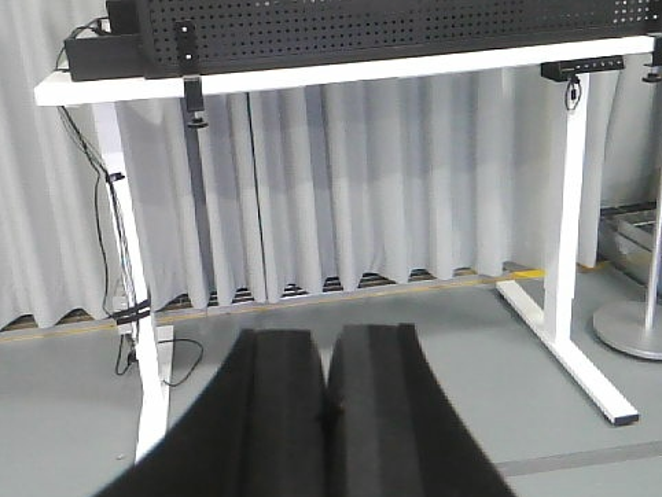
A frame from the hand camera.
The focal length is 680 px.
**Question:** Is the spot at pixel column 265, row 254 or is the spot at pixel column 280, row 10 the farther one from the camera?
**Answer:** The spot at pixel column 265, row 254.

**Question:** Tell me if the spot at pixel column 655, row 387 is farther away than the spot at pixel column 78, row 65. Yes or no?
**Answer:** Yes.

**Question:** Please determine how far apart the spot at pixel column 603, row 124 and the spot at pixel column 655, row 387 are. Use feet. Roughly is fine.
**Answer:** 3 feet.

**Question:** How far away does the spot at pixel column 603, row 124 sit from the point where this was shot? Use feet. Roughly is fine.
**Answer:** 7 feet.

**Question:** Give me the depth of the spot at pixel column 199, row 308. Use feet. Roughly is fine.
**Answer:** 7 feet.

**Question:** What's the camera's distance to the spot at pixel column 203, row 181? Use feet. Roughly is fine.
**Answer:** 6 feet.

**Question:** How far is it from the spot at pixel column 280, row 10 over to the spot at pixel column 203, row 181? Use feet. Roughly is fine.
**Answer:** 3 feet.

